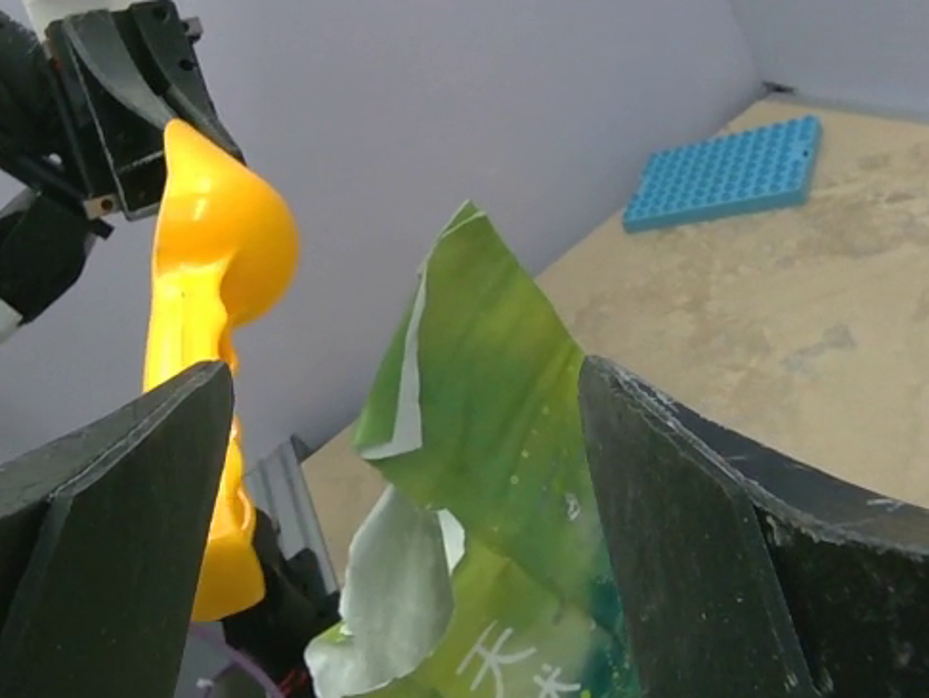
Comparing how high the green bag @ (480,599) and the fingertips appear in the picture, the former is lower.
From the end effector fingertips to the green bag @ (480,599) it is 213 millimetres.
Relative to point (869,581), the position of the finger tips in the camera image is higher.
